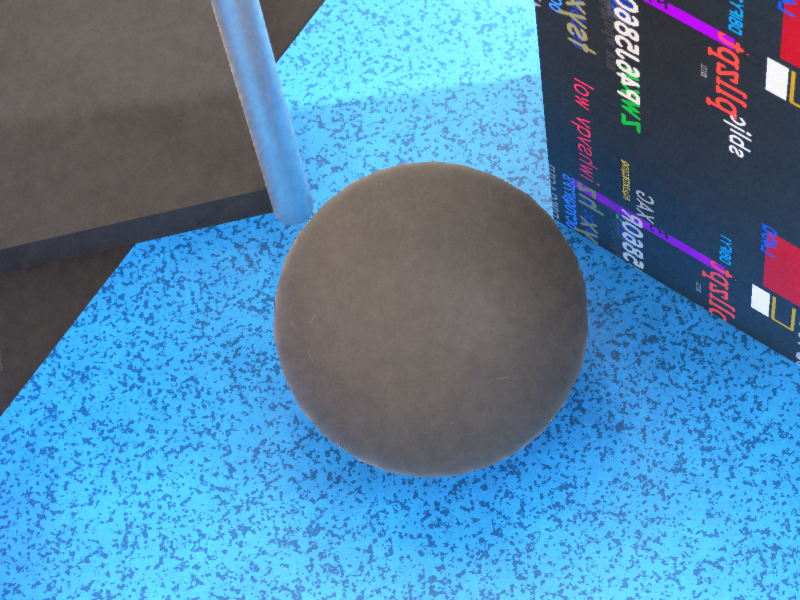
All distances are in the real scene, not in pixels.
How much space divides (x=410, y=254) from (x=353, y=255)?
1.2 cm

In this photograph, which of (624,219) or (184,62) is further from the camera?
(184,62)

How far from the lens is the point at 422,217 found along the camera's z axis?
18.45 inches

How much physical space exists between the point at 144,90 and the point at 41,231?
4.3cm

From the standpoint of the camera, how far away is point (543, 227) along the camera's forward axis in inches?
18.89

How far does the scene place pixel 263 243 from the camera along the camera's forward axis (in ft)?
1.793

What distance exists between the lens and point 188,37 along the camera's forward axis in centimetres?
56.2

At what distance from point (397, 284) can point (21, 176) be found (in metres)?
0.126

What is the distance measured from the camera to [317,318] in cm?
47.1

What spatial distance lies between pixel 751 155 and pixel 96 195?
0.542 feet

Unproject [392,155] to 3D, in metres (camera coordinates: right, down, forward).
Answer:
(-0.002, -0.034, 0.554)

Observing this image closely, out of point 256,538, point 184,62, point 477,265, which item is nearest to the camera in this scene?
point 477,265

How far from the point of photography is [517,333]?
1.530 feet

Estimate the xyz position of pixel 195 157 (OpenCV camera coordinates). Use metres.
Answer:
(-0.048, -0.033, 0.546)

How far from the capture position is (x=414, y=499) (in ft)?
1.681

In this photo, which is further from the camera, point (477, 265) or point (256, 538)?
point (256, 538)

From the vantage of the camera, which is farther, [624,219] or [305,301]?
[624,219]

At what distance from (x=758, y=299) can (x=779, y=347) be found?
0.68 inches

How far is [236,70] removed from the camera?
491 mm

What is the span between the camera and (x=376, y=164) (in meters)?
0.553

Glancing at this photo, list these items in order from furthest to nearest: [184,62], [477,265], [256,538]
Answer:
1. [184,62]
2. [256,538]
3. [477,265]

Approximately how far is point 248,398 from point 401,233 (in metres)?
0.079

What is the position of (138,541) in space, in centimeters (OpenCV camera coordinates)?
(-5.8, 5.3, 51.4)
